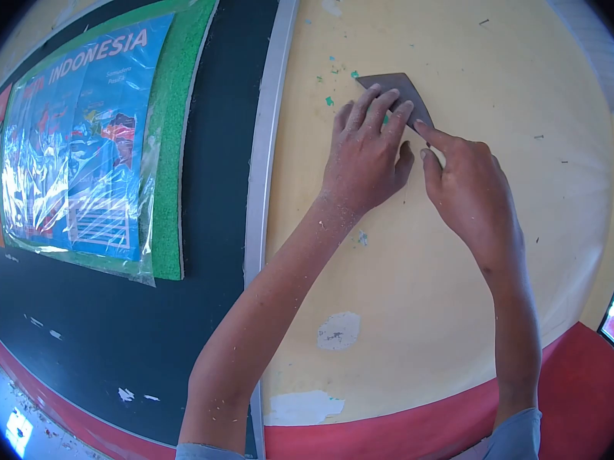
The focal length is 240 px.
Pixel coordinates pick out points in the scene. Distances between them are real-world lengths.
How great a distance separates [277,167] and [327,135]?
70 millimetres

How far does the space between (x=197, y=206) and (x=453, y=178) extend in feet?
0.86

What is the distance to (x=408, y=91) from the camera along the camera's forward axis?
23.1 centimetres

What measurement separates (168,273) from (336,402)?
420 mm

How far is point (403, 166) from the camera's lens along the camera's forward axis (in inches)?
9.41

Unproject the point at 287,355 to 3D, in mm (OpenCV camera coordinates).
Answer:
(-33, 205, 348)

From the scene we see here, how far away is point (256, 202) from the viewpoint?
26.4 cm

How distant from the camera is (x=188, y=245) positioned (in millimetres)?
270

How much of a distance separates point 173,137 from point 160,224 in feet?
0.34

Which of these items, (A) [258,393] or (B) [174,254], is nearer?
(B) [174,254]

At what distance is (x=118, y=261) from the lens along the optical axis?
23.3 centimetres

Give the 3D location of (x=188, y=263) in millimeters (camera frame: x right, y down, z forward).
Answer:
(-152, 41, 274)

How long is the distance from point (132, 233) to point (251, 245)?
0.15 m

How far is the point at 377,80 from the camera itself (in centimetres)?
24.1

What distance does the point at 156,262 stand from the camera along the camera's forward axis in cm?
25.5

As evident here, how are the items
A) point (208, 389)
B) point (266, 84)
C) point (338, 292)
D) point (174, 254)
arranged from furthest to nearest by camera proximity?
point (338, 292)
point (174, 254)
point (266, 84)
point (208, 389)

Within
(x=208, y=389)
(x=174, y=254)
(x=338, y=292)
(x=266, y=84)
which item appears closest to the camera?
(x=208, y=389)

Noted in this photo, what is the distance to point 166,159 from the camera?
22.5cm

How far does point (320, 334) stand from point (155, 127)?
0.37m

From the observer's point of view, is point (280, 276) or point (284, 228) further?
point (284, 228)

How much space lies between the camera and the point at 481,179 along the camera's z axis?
136 mm

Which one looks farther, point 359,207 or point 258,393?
point 258,393

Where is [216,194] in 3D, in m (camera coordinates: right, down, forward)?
(-0.104, -0.041, 0.257)
